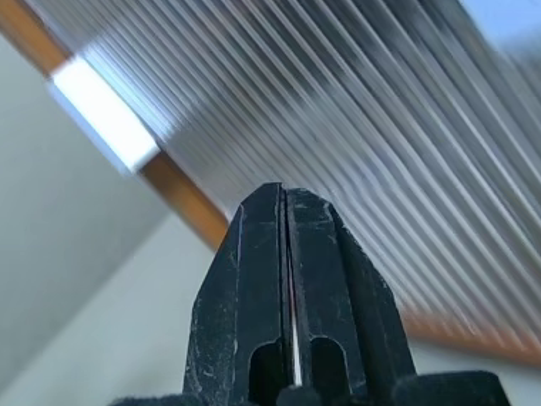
point 262,386 camera distance (inches) ... 2.8
range to point 194,376 (inches) ... 2.7
point 382,366 distance from viewpoint (inches) ... 2.8
farther from viewpoint point 305,195 vs point 268,306 ... point 305,195
est. distance point 346,386 to point 268,306 (inches) ... 0.6
straight-line distance point 255,267 to point 194,376 (inches) ... 0.8
